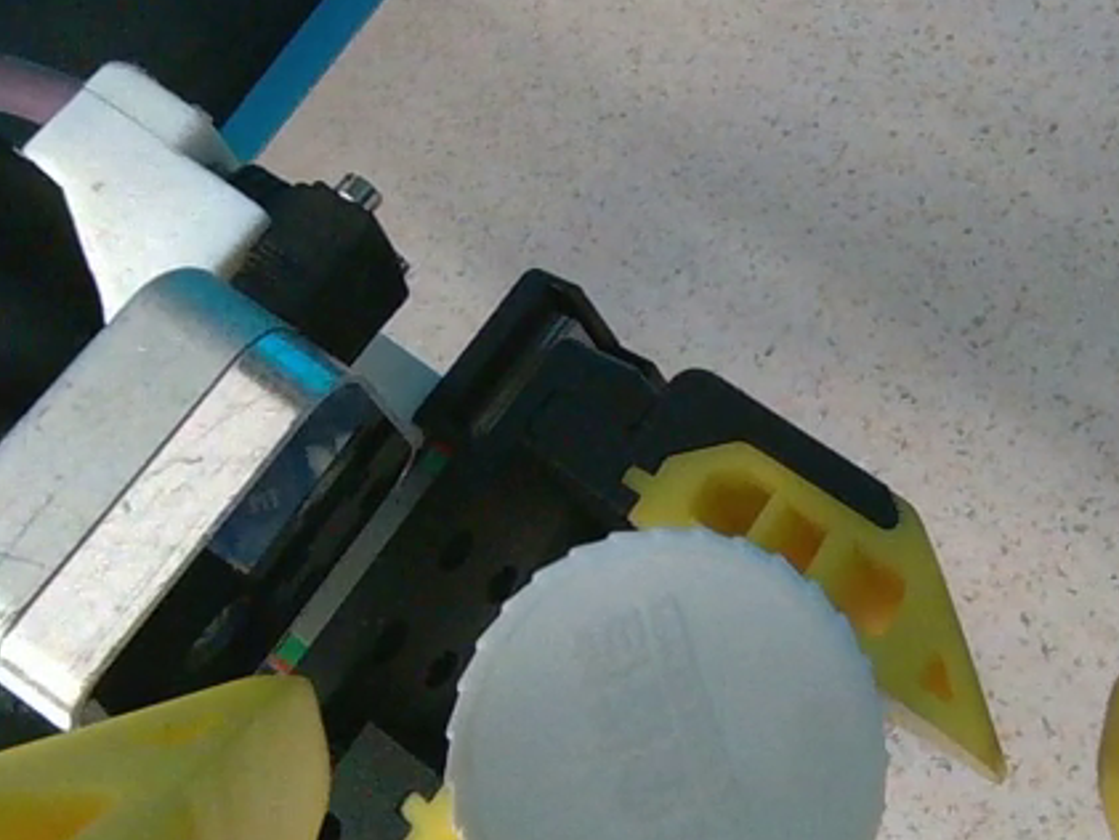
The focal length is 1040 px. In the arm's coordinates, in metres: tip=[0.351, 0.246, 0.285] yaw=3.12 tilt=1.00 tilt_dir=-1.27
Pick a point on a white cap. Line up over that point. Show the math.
White cap: at (671, 729)
Spot straight below the gripper: (710, 726)
Error right in the image ≈ -0.003 m
Error up in the image ≈ 0.000 m
Image right, in the arm's axes = (cos(yaw), sin(yaw)) = (cos(3.12), sin(3.12)) = (-1.000, 0.022)
Image up, in the arm's axes = (-sin(yaw), cos(yaw)) = (-0.022, -1.000)
Move = error right × image right + error up × image up = -0.003 × (-1.000, 0.022) + 0.000 × (-0.022, -1.000) = (0.003, 0.000) m
New position = tip + move = (0.351, 0.246) + (0.003, 0.000) = (0.354, 0.246) m
Distance to move = √(0.003² + 0.000²) = 0.003 m
Lined up to begin with (within 0.02 m)? 0.003 < 0.02, so yes
